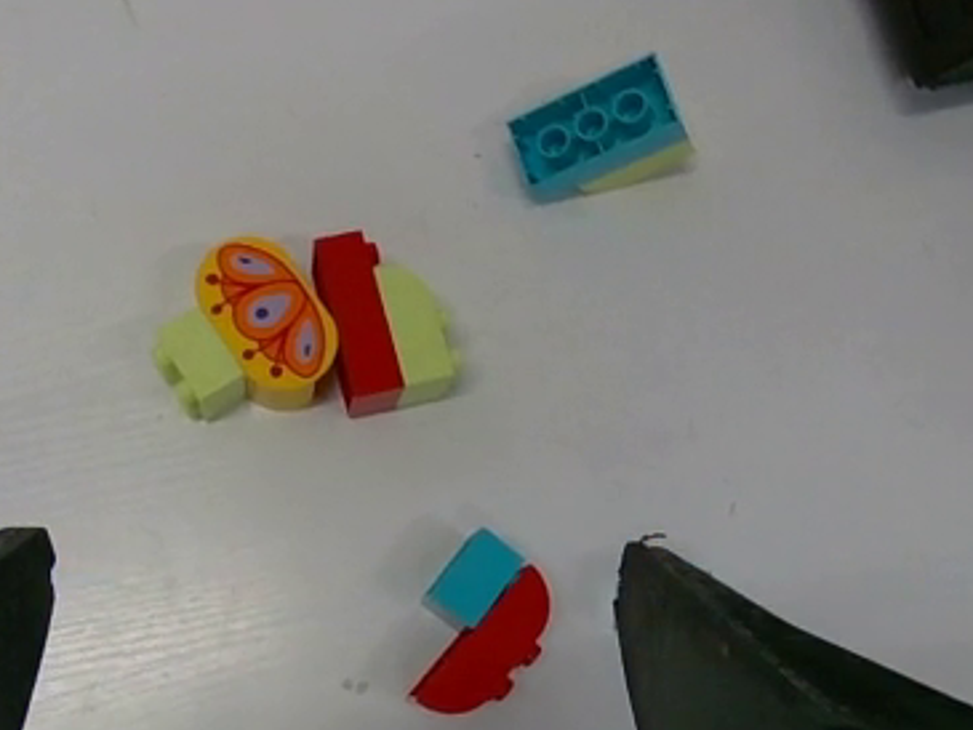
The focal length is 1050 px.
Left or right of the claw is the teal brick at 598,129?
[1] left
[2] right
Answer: [2] right
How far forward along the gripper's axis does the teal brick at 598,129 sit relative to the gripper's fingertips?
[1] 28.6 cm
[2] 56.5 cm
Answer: [1] 28.6 cm
